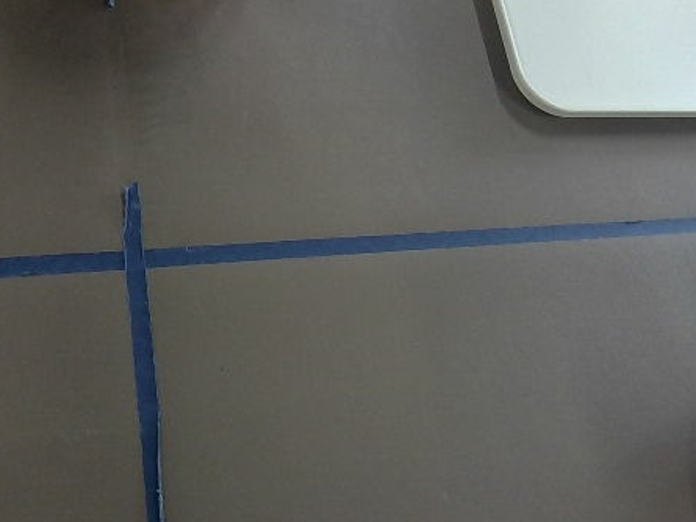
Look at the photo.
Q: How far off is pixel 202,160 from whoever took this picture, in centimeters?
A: Approximately 38.4 cm.
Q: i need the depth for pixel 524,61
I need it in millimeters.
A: Close to 472 mm.
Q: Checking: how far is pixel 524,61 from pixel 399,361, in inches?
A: Approximately 8.7 in.
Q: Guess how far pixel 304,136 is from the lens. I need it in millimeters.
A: Somewhere near 407 mm.
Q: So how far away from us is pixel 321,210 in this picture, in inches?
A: About 15.6 in from the camera.
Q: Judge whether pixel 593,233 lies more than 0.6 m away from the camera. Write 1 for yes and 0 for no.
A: 0
